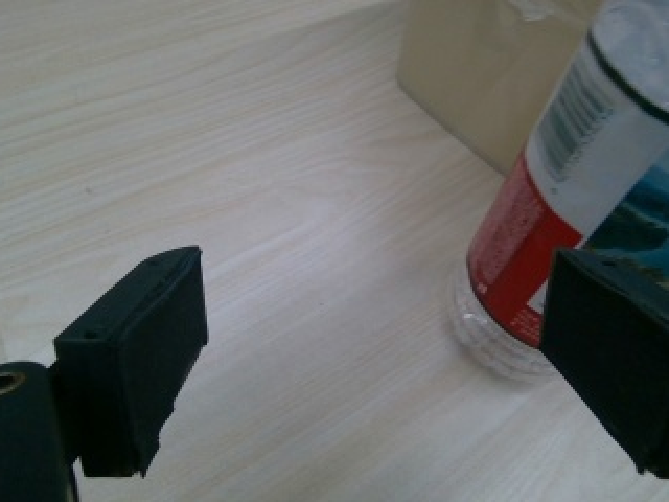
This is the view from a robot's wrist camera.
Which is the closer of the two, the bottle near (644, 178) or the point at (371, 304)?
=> The bottle near (644, 178).
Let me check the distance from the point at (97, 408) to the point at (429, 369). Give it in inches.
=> 5.7 in.
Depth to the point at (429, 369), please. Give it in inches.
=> 7.4 in.
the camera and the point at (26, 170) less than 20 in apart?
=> Yes.
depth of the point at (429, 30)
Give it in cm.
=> 25.0 cm.
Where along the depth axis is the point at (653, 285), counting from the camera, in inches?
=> 3.0 in.
